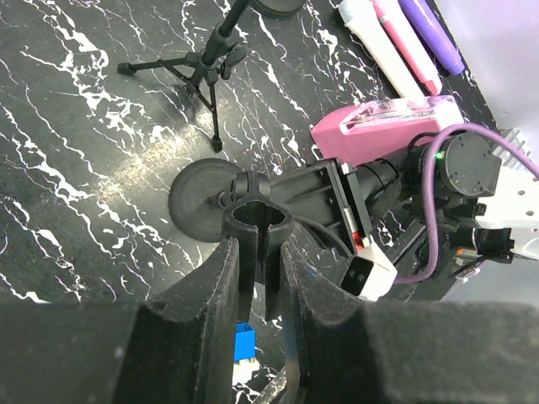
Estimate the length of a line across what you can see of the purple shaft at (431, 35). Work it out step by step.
Real size ≈ 3.4 cm
Edge pixels: (425, 39), (442, 28)
Size in the image = √((442 − 425)² + (39 − 28)²) = 20 px
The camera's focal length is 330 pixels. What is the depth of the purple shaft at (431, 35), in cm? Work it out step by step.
Depth = focal length × real size / size in the image = 330 × 3.4 / 20 = 56.1 cm
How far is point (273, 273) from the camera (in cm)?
13.5
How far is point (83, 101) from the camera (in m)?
0.401
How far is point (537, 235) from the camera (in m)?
0.462
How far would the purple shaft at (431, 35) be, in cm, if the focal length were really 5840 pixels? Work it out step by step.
Depth = focal length × real size / size in the image = 5840 × 3.4 / 20 = 992.8 cm
